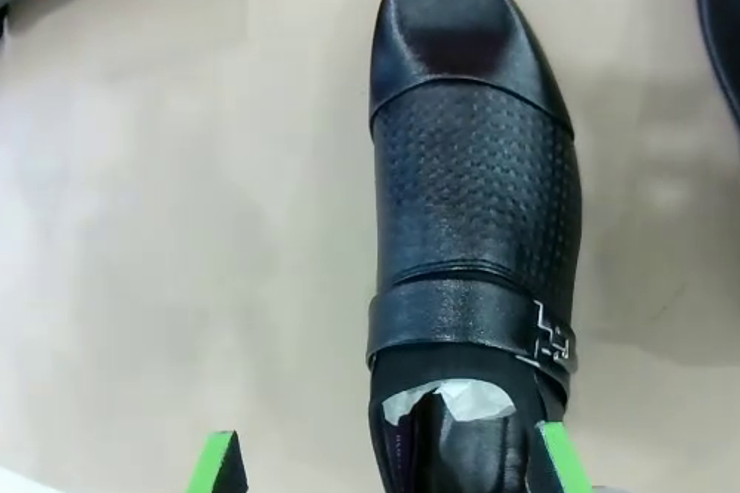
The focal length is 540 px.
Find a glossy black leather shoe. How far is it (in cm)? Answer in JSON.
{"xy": [472, 342], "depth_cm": 18.0}
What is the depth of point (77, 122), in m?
0.311
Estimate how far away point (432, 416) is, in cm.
19.6
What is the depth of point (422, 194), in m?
0.199
